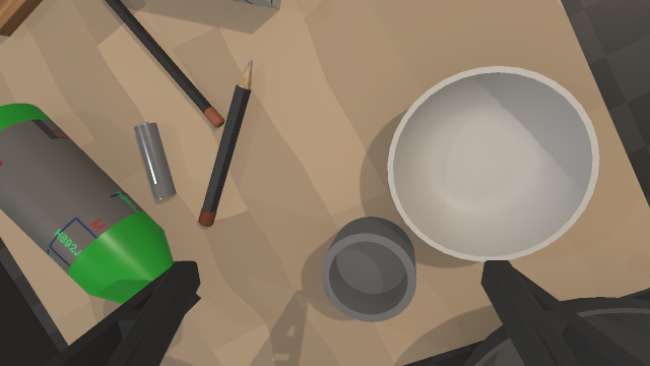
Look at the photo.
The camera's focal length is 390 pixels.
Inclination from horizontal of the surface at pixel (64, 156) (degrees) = 80 deg
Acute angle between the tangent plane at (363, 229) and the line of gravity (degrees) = 1 deg
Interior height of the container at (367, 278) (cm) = 2.4 centimetres
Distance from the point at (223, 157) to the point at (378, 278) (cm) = 12.6 centimetres
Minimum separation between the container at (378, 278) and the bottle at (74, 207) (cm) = 8.8 centimetres
